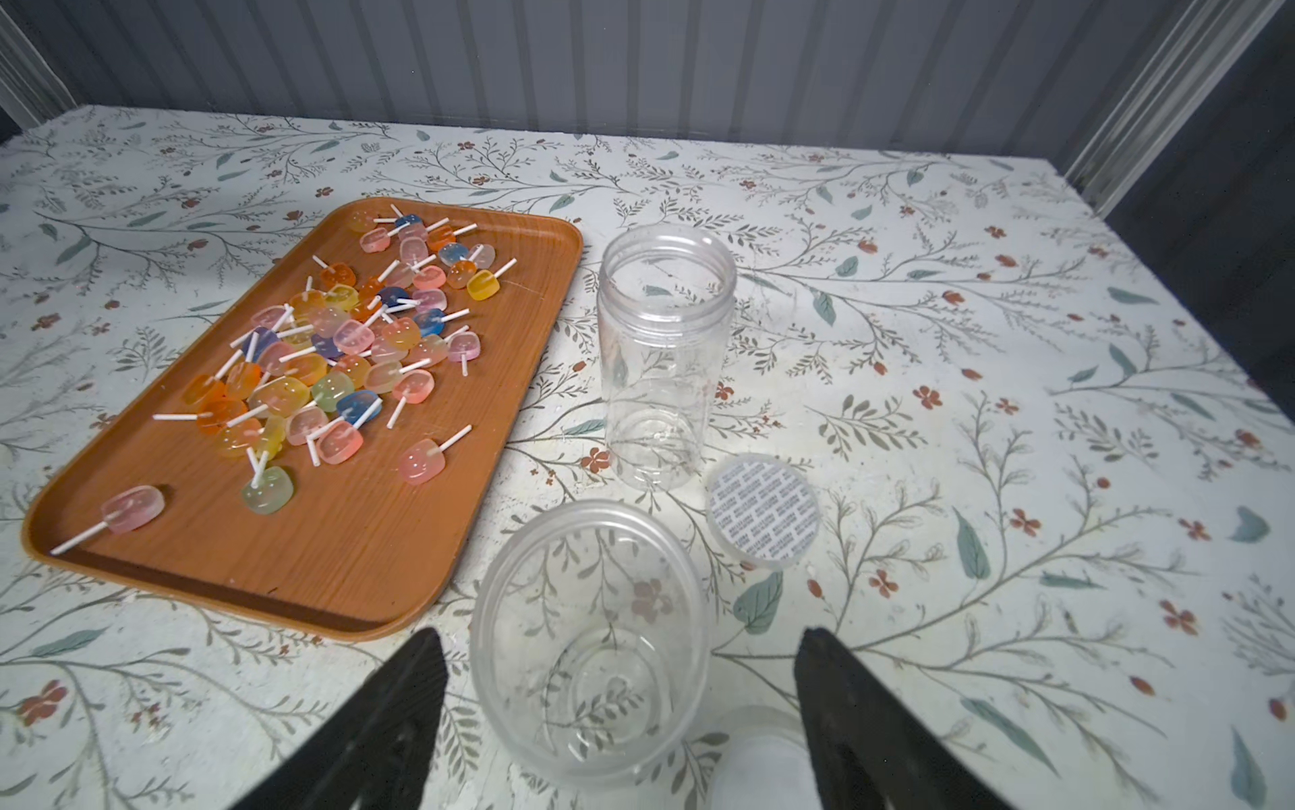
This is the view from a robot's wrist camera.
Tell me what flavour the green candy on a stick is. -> I can't tell its flavour from a photo.
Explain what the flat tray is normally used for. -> It is normally used for carrying or holding items such as food and drinks.
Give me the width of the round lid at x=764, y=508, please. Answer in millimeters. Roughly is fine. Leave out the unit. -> 56
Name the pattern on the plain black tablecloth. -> The cloth isn't plain black; it's white with leaves and flowers.
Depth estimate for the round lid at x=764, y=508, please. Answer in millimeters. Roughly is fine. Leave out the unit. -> 224
